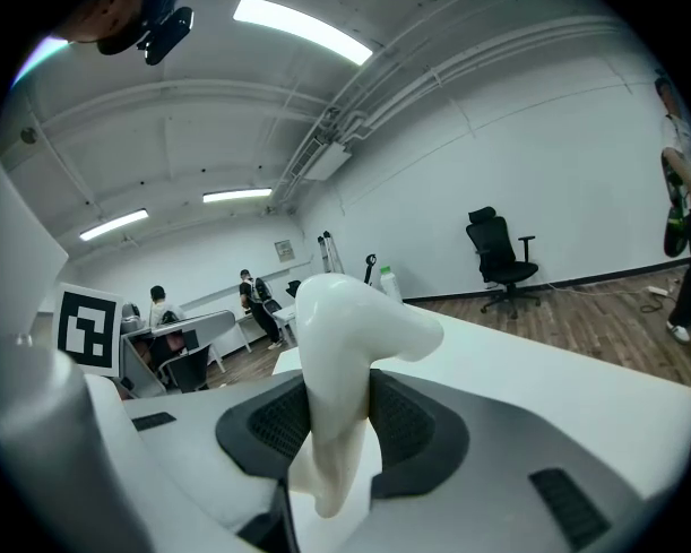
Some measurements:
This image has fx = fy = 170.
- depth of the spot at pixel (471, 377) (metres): 0.24
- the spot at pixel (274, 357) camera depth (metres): 2.40
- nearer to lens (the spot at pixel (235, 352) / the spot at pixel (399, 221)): spot at pixel (399, 221)
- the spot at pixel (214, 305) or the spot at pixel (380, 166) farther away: spot at pixel (214, 305)
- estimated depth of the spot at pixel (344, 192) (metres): 3.21
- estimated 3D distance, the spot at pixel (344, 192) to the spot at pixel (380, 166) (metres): 0.92
